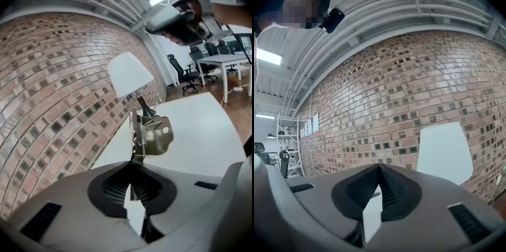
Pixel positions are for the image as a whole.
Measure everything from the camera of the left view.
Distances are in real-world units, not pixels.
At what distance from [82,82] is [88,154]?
17.16 inches

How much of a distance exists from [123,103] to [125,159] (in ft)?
1.547

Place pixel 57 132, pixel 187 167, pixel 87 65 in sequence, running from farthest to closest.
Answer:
pixel 87 65
pixel 57 132
pixel 187 167

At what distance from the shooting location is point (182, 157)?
0.534 ft

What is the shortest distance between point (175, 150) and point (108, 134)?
1.302 ft

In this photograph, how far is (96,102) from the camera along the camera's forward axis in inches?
17.54

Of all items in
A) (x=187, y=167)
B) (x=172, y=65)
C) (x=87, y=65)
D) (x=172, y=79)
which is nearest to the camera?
(x=187, y=167)

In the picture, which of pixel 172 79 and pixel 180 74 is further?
pixel 172 79

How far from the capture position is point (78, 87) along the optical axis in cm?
36.5

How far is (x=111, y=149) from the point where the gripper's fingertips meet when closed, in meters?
0.310

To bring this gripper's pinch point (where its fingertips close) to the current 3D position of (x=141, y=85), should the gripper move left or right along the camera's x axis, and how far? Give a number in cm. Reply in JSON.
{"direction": "right", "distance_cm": 5.2}

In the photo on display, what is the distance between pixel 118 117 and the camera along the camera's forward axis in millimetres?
562

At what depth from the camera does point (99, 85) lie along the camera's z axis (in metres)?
0.471

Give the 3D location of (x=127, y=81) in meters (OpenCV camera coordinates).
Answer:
(0.005, -0.178, 0.269)

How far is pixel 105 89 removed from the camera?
50.0 centimetres

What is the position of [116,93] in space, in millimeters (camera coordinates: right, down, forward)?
(-43, -152, 330)

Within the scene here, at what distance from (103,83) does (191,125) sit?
0.583 metres

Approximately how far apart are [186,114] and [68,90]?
59.0cm

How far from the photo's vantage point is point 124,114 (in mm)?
612

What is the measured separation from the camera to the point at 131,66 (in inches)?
9.95

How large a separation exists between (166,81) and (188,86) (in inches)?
45.51

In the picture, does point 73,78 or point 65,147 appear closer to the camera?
point 65,147

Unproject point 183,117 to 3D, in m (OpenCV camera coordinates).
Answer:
(0.231, -0.032, 0.258)

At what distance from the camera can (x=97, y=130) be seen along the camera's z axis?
0.434m

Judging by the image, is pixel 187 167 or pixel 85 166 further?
pixel 85 166

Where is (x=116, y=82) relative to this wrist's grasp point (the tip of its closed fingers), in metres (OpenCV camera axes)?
(-0.052, -0.244, 0.183)

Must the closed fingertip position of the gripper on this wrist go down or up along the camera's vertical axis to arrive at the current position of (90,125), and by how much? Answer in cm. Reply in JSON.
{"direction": "up", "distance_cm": 5.2}
